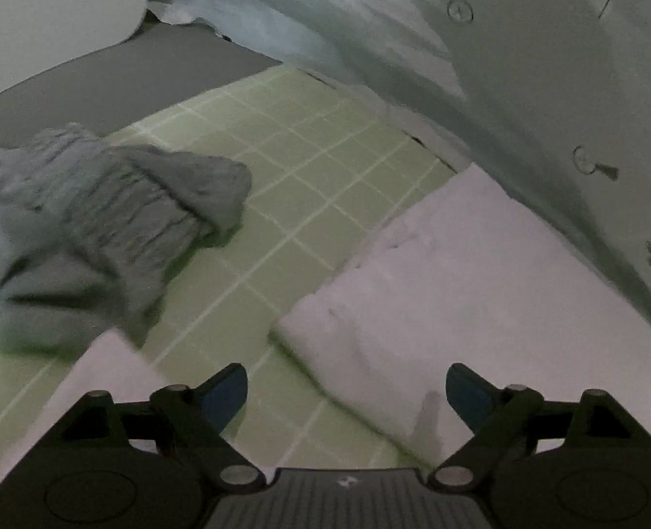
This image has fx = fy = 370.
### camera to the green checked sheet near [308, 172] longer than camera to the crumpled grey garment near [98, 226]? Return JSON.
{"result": true}

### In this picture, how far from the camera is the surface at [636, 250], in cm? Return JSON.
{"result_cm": 27.8}

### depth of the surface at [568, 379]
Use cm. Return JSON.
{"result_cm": 24.7}

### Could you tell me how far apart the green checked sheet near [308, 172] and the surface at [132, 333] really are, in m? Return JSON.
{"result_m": 0.184}

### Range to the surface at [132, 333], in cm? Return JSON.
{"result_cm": 17.3}

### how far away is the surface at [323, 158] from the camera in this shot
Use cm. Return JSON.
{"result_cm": 30.9}

